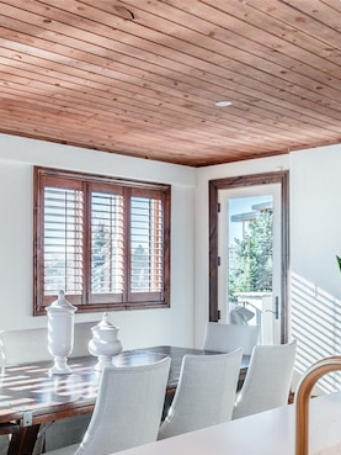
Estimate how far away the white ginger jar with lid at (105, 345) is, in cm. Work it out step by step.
Opposite edges: (105, 312), (104, 368)
Physical size ≈ 32.1 cm
Size in pixels = √((105 - 104)² + (368 - 312)²) = 56 px
Focal length ≈ 600 px
Distance from the camera = focal length × physical size / size in pixels = 600 × 32.1 / 56 = 343.9 cm
